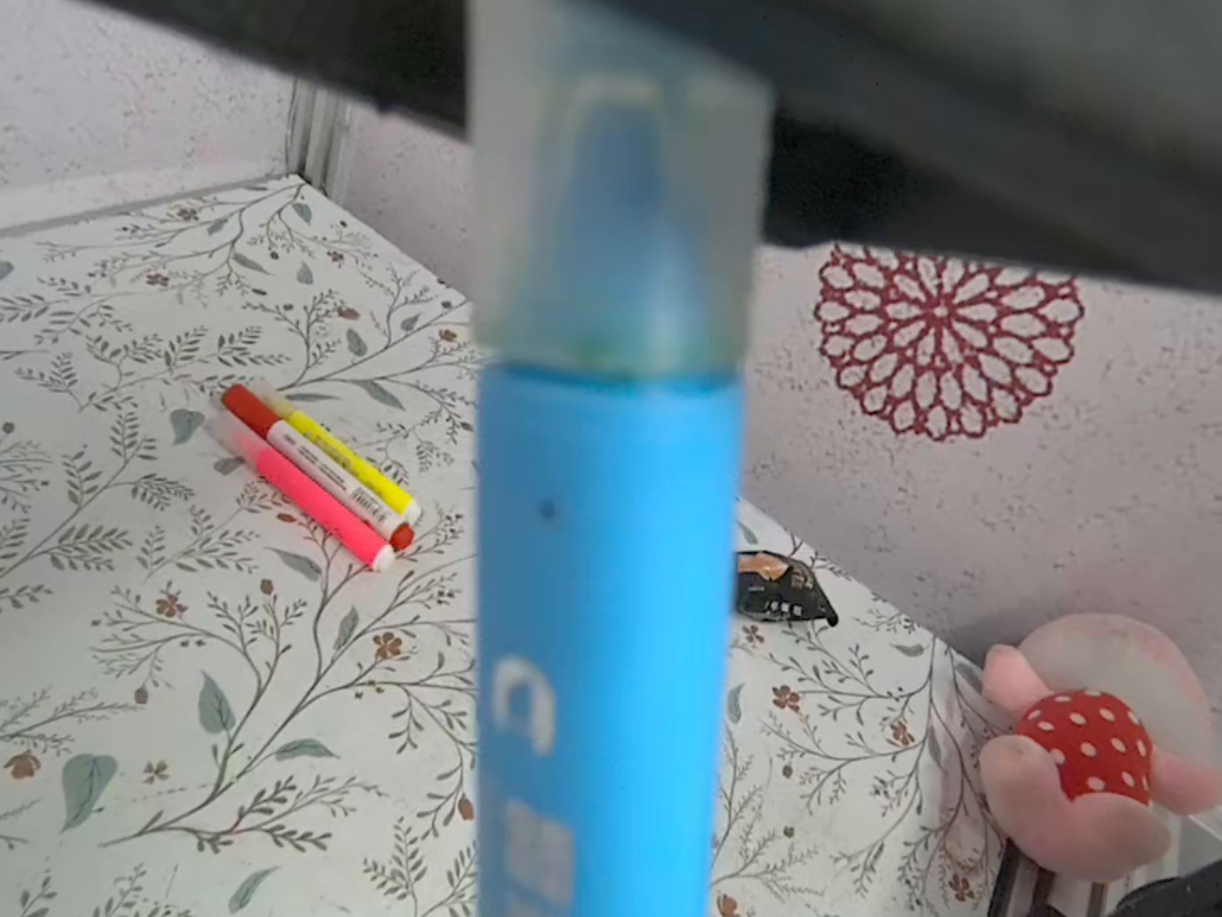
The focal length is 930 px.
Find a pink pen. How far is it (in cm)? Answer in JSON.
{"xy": [233, 428], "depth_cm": 55.6}
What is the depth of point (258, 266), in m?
0.686
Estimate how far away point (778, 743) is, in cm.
52.8
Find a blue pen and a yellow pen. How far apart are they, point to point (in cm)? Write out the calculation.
Blue pen: pixel (604, 683), depth: about 5.2 cm
Yellow pen: pixel (390, 492), depth: about 54.4 cm
Offset across the image: about 11.7 cm
Depth offset = 54.4 - 5.2 = 49.2 cm
Total distance = sqrt(offset across the image^2 + depth offset^2) = sqrt(11.7^2 + 49.2^2) = 50.6 cm
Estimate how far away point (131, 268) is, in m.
0.633
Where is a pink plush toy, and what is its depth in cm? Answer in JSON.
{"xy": [1097, 689], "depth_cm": 55.4}
